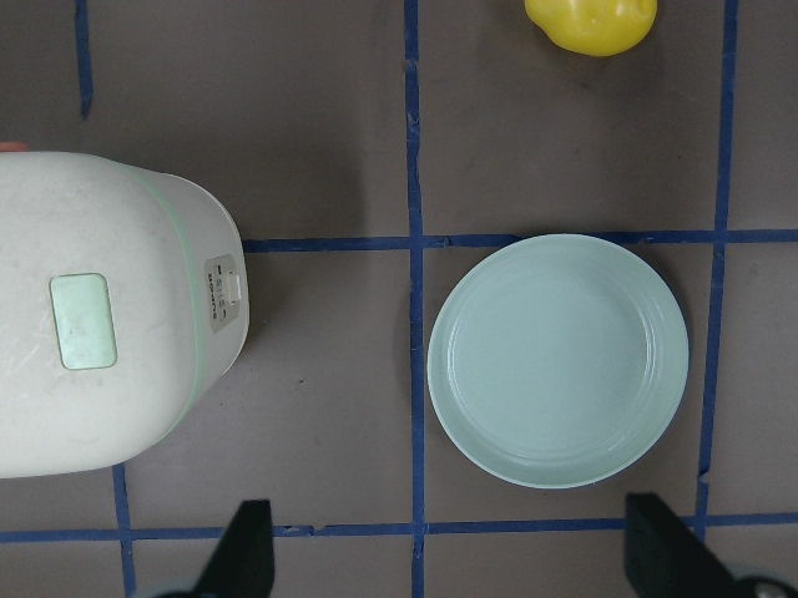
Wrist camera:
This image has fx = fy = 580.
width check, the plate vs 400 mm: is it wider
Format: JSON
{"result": false}
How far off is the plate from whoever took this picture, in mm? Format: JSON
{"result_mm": 457}
